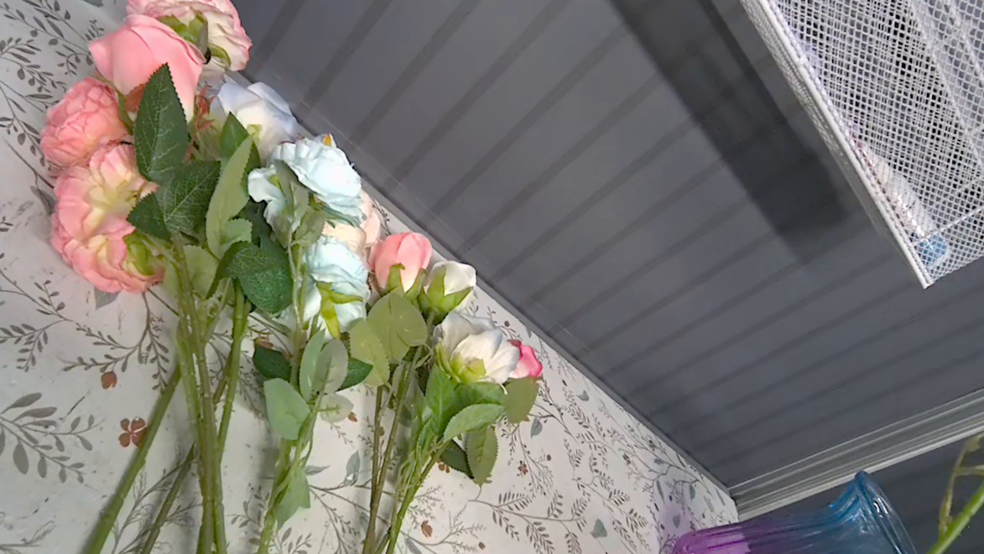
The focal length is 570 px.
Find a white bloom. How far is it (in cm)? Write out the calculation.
Pixel: (477, 354)
Opposite edges: (441, 322), (506, 379)
Span in pixels = √((506 − 441)² + (379 − 322)²) = 86 px
Physical span ≈ 7.4 cm
Depth = focal length × physical span ÷ span in pixels = 570 × 7.4 ÷ 86 = 49.0 cm
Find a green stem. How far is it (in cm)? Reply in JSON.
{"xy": [170, 501], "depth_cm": 29.9}
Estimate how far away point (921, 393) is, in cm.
78.3
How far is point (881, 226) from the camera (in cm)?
48.5
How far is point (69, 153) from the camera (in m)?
0.32
